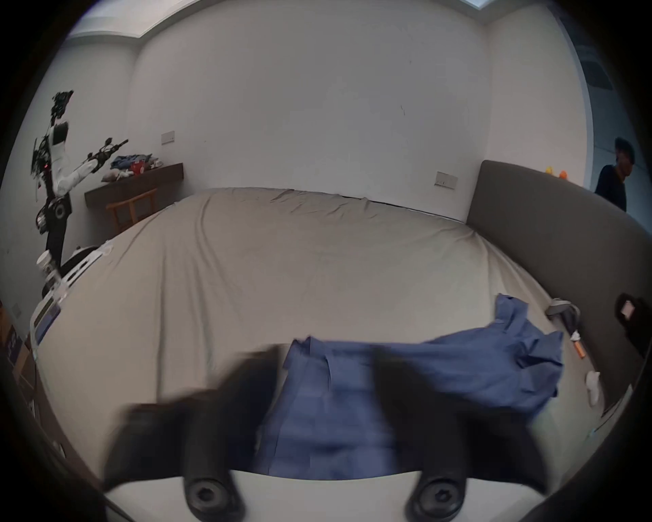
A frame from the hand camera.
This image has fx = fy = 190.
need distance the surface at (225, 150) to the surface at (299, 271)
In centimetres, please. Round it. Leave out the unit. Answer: 122
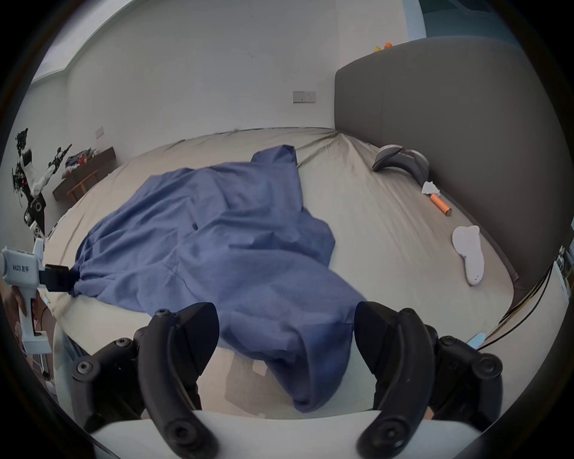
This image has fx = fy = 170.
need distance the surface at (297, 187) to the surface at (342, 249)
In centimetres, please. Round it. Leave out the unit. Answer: 15
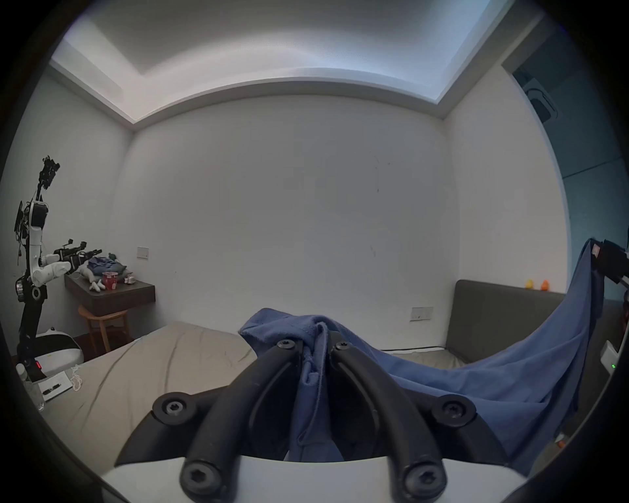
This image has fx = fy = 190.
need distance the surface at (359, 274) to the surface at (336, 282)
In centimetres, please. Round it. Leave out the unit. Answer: 14
